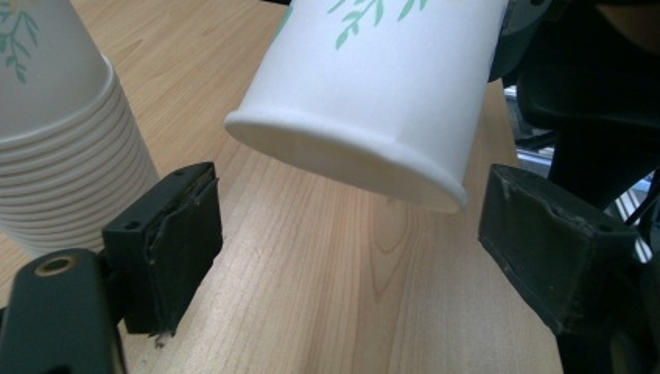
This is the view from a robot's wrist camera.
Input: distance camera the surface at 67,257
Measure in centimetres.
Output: 6.5cm
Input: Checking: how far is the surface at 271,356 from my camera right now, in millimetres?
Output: 165mm
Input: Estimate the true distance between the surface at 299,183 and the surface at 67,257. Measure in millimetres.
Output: 181mm
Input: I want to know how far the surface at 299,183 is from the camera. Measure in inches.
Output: 9.6in
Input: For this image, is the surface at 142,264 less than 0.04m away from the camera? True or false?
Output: false
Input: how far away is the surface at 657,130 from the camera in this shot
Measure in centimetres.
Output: 29.6cm
